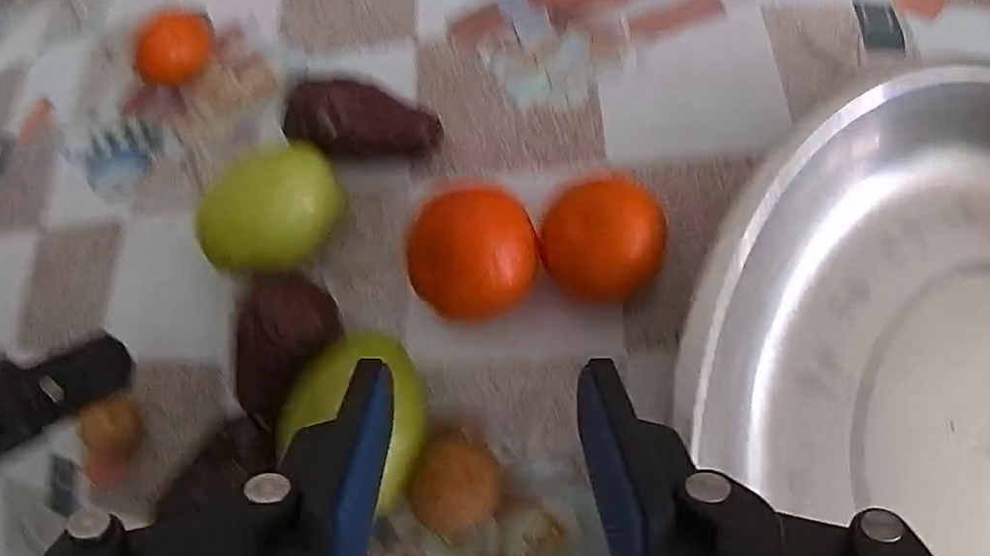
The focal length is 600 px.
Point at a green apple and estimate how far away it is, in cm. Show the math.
Pixel: (267, 214)
Endpoints: (243, 158), (293, 267)
Span in the image = sqrt((293 - 243)^2 + (267 - 158)^2) = 120 px
Physical span: about 3.8 cm
Distance = focal length * physical span / span in the image = 600 * 3.8 / 120 = 19.0 cm
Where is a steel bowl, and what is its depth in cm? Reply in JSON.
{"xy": [957, 311], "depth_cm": 14.6}
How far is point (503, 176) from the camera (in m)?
0.198
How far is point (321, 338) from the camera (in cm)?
16.5
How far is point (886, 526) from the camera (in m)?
0.063
